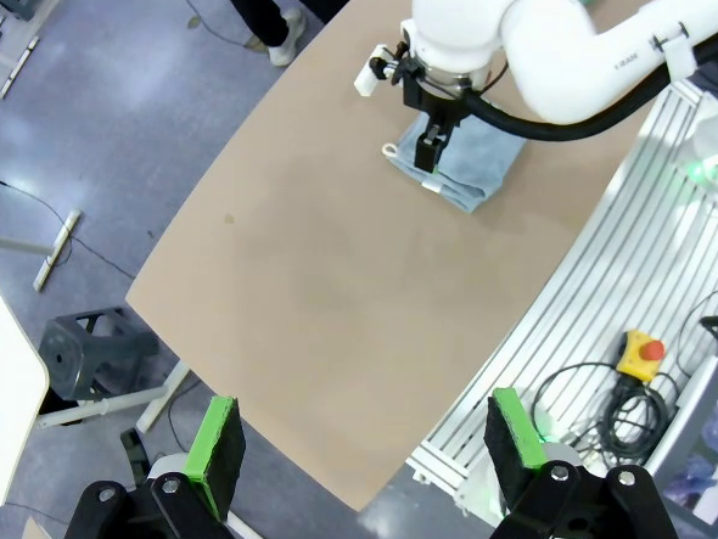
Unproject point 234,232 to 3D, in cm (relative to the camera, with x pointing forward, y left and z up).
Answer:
(76.6, 22.2, 6.6)

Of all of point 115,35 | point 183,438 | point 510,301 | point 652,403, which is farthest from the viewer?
point 115,35

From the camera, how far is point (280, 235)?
2.453 ft

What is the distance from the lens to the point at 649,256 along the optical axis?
750 millimetres

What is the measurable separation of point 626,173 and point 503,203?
337mm

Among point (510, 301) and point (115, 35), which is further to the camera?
point (115, 35)

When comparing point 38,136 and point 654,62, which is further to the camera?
point 38,136

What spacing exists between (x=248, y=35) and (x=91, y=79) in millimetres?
1013

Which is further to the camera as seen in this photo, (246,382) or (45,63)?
(45,63)

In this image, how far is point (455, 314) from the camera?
67.9 cm

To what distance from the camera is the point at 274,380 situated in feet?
2.37

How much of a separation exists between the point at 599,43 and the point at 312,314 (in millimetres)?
572

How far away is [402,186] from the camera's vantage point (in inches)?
28.22

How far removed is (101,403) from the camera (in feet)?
4.30

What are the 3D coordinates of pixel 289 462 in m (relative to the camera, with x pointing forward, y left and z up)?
(1.614, 0.278, -0.760)

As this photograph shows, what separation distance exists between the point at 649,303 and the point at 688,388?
19.5cm

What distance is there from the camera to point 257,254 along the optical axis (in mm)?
752

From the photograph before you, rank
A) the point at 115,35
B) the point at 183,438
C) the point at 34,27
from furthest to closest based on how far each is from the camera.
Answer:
the point at 34,27
the point at 115,35
the point at 183,438

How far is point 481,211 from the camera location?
0.69 m

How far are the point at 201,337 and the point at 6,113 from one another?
111.48 inches

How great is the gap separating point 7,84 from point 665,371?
374.4cm

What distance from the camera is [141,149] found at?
188.4 cm

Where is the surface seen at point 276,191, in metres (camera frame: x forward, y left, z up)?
(0.758, 0.144, 0.137)
